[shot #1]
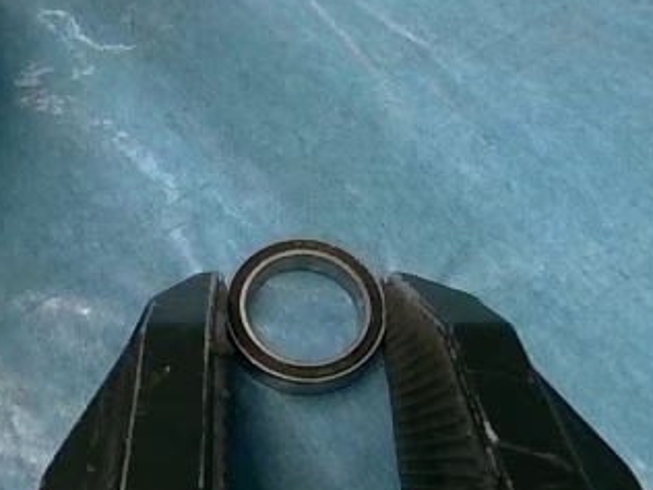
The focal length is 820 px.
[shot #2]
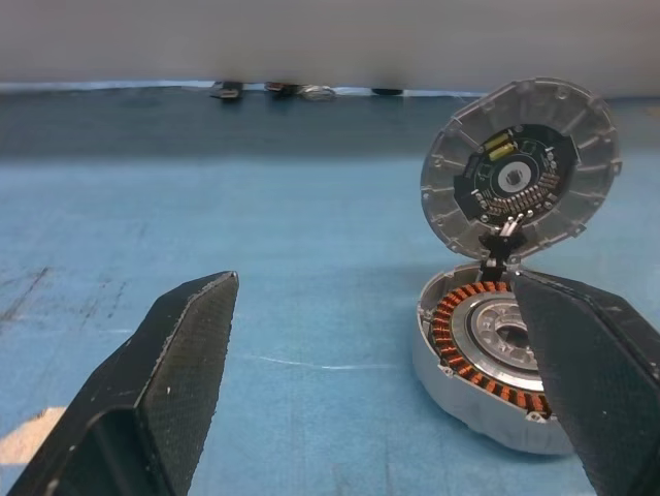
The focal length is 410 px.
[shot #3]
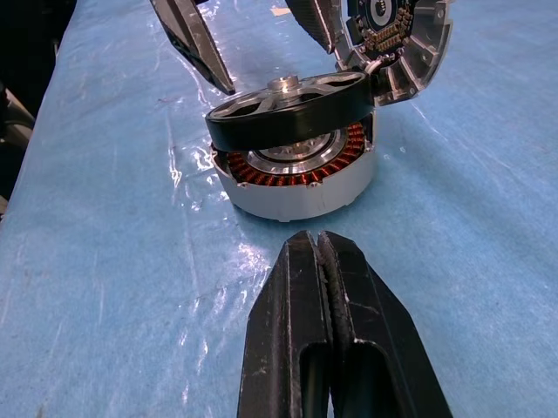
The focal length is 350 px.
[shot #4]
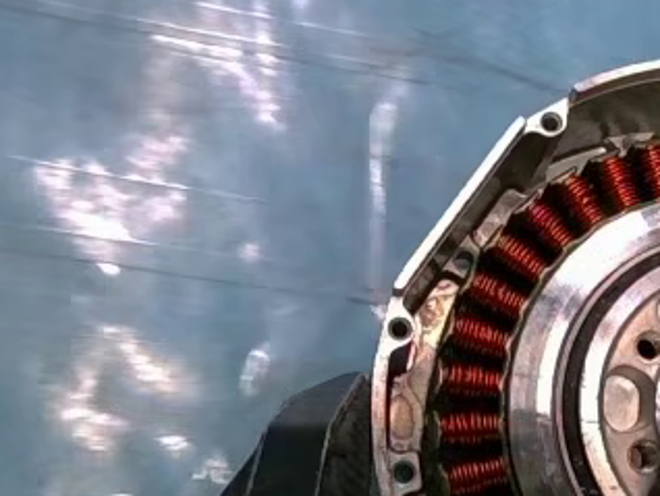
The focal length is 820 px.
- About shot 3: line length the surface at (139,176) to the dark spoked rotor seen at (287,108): 13 cm
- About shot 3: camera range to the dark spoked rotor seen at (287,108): 13 cm
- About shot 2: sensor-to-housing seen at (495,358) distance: 17 cm
